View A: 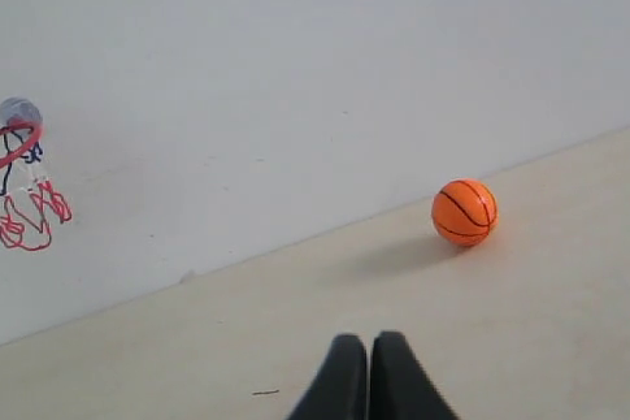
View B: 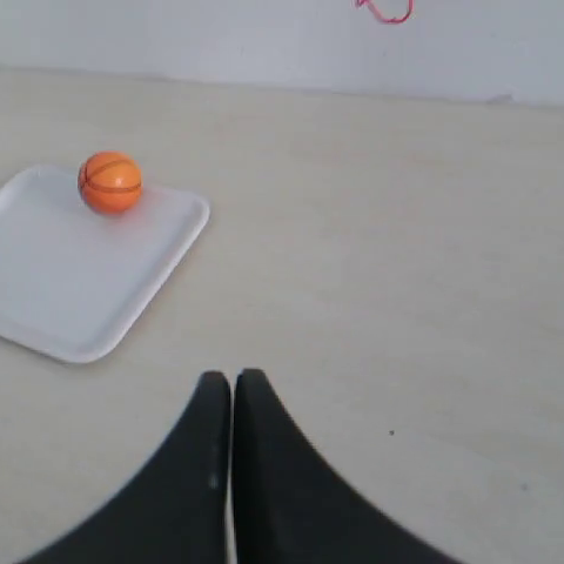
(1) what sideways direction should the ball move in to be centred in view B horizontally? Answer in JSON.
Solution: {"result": "right"}
